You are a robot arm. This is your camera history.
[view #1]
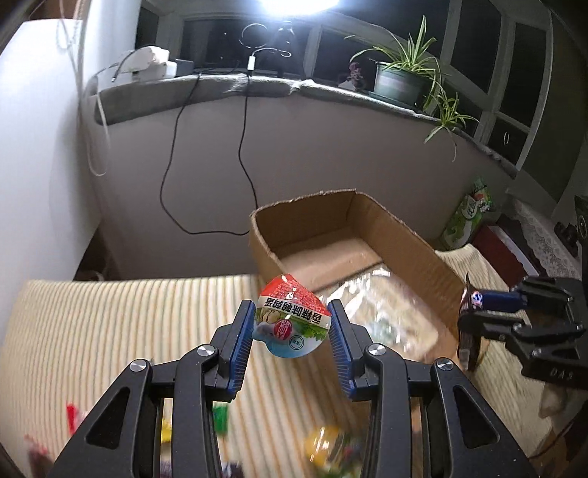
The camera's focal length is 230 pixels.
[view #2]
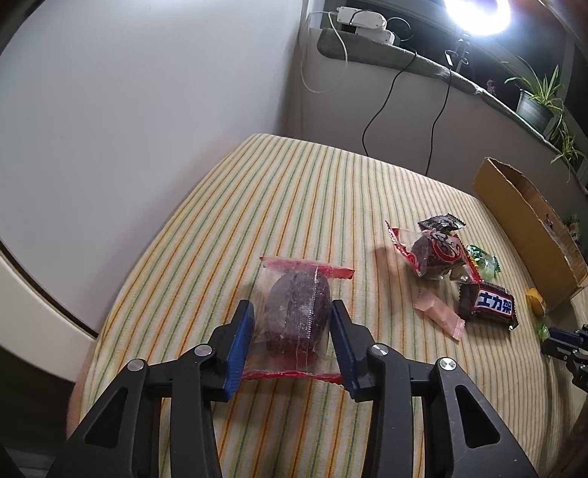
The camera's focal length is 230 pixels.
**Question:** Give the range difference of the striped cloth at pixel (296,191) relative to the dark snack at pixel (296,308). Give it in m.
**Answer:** 0.106 m

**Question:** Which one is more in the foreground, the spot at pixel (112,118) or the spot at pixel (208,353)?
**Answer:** the spot at pixel (208,353)

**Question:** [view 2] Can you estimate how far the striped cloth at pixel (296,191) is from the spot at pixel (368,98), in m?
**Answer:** 0.427 m

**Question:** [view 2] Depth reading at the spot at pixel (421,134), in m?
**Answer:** 0.490 m

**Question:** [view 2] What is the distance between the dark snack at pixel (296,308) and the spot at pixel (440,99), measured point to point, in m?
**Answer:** 0.606 m

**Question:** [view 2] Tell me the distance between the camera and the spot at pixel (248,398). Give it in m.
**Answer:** 0.094 m

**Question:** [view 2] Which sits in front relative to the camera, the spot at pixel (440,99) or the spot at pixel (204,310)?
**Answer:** the spot at pixel (204,310)

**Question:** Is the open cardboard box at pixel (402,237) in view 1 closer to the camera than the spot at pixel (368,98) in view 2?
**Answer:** yes

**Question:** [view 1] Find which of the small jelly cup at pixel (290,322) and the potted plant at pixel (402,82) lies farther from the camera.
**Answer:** the potted plant

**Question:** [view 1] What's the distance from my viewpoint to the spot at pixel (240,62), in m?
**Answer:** 0.892 m

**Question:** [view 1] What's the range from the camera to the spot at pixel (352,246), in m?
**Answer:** 0.310 m

